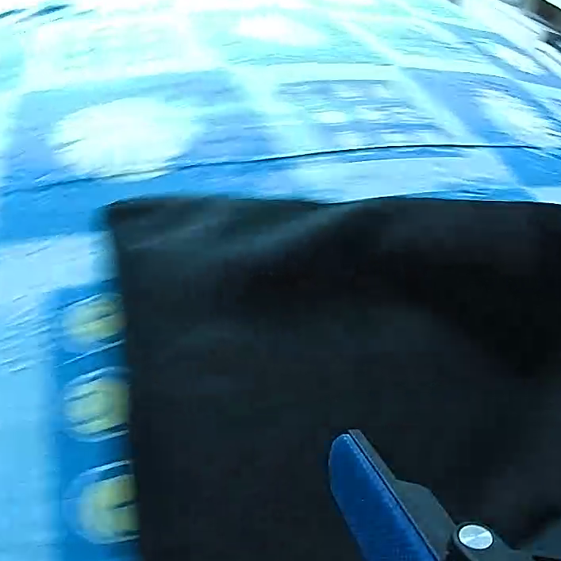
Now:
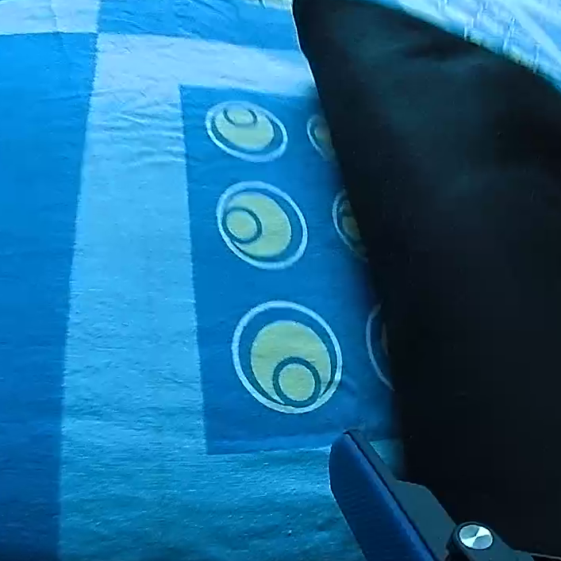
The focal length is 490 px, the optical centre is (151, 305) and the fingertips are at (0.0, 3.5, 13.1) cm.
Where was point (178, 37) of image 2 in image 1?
[50, 239]
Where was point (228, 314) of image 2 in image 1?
[69, 478]
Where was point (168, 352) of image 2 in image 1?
[32, 507]
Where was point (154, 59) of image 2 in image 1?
[30, 266]
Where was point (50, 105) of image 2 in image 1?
out of view
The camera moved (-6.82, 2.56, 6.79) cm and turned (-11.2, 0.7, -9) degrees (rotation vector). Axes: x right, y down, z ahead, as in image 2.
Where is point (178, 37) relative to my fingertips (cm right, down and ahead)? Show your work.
In image 1: (50, 239)
Lens distortion: significant, but it mostly cancels in the depth
Without the rotation = (50, 239) rotated by (11.2, -0.7, 9) degrees = (58, 121)
Disparity in x = 58 - 178 = -120 px
Pixels from centre = 58 - 151 = -93 px
Depth = (focal length × move right - pixels from centre × move ahead) / disparity = (490 × (-6.82) - (-93) × 6.79) / (-120) = (-3341.8 - (-631.47)) / (-120) = -2710.33 / (-120) = 22.6 cm
Right of the camera ≈ 1.4 cm
Down from the camera ≈ -13.9 cm
From the fingertips = (right, down, depth) - fingertips = (1.4, -13.9, 22.6) - (0.0, 3.5, 13.1) = (1.4, -17.4, 9.5) cm
Between the fingers? no
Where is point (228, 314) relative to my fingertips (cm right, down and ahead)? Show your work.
In image 1: (69, 478)
Lens distortion: small
Without the rotation = (69, 478) rotated by (11.2, -0.7, 9) degrees = (49, 362)
Disparity in x = 49 - 228 = -179 px
Pixels from centre = 49 - 151 = -102 px
Depth = (focal length × move right - pixels from centre × move ahead) / disparity = (490 × (-6.82) - (-102) × 6.79) / (-179) = (-3341.8 - (-692.58)) / (-179) = -2649.22 / (-179) = 14.8 cm
Right of the camera = (x - centre x) × depth / focal length = (228 - 151) × 14.8 / 490 = 2.3 cm
Down from the camera = (y - centre y) × depth / focal length = (314 - 305) × 14.8 / 490 = 0.3 cm
From the fingertips = (right, down, depth) - fingertips = (2.3, 0.3, 14.8) - (0.0, 3.5, 13.1) = (2.3, -3.2, 1.7) cm
Between the fingers? no
